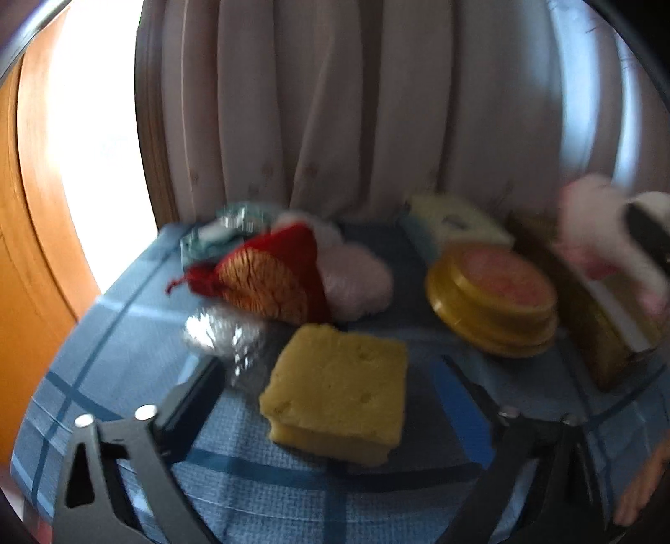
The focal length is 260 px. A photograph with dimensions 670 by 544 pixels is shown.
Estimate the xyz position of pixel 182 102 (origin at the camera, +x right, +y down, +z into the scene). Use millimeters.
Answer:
(-163, -206, 197)

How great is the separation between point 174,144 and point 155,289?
8.72 inches

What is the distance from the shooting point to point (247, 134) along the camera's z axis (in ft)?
0.796

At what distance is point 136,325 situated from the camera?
18.8 centimetres

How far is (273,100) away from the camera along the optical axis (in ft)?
0.741

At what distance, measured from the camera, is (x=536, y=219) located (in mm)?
297

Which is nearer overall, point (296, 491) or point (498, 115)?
point (296, 491)

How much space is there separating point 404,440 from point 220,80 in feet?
1.167

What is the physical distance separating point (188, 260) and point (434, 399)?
8.48 inches

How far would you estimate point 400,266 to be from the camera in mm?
280

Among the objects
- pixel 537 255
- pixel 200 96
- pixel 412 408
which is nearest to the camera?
pixel 412 408

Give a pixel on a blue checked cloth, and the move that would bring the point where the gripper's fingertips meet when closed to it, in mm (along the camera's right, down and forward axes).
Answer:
[125,334], offset (-185, 10, 46)

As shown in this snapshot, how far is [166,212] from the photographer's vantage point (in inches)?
13.97

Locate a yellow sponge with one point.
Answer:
[339,397]

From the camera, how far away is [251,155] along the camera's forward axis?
10.39 inches

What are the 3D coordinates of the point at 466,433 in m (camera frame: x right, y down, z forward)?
(0.048, 0.051, 0.069)

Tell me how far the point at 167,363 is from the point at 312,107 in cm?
26.9

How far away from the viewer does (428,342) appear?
0.195 metres

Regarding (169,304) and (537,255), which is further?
(537,255)
